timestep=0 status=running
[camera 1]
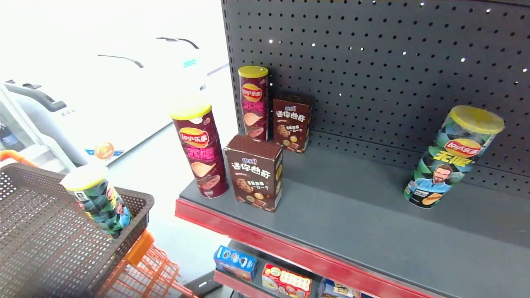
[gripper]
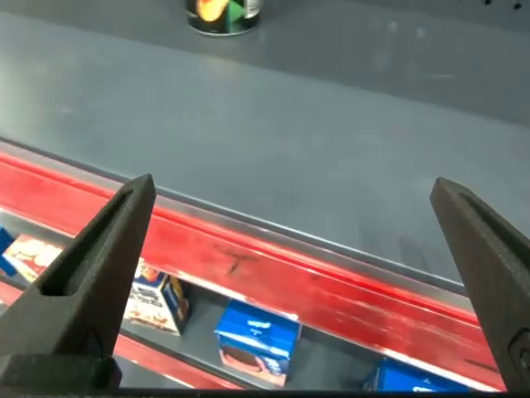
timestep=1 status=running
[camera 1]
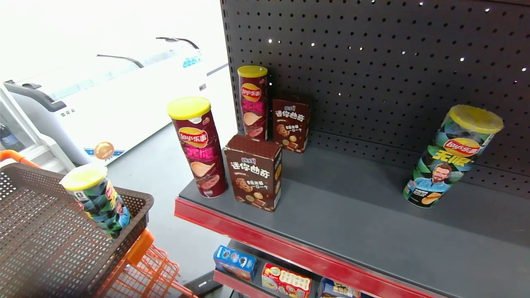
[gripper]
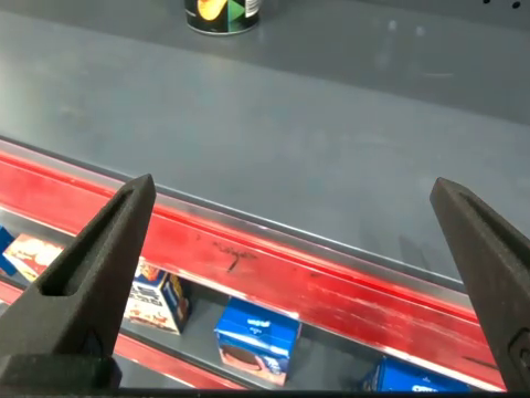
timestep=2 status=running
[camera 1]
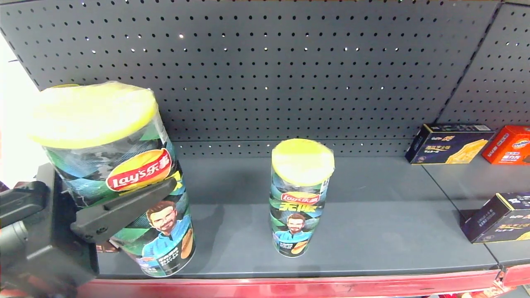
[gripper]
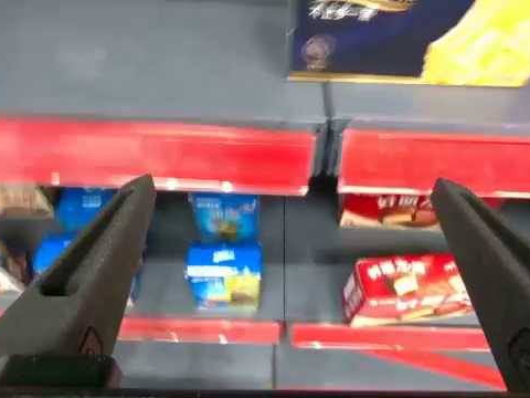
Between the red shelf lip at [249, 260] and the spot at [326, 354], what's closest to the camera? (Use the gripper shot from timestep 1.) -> The red shelf lip at [249, 260].
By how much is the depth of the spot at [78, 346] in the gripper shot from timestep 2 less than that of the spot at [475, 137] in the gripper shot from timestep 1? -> 14.6 centimeters.
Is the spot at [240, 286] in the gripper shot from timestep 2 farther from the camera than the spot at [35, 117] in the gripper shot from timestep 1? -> Yes.
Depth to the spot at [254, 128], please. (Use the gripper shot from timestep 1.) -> 22.2 centimeters.
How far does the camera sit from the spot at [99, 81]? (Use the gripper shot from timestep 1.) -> 24.8 centimeters.
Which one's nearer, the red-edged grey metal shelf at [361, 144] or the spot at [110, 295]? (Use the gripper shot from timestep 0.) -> The spot at [110, 295].
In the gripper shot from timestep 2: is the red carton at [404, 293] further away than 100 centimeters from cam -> No.
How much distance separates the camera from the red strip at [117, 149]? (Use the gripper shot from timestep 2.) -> 22.9 centimeters.
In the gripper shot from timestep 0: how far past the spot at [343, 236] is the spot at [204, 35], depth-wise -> 11.5 centimeters.
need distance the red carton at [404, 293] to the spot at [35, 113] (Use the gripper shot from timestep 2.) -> 46.3 centimeters.
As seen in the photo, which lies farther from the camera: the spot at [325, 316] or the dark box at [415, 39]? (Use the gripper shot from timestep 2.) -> The spot at [325, 316].
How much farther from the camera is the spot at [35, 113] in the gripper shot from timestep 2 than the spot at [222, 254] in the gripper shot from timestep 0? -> 4.1 centimeters.
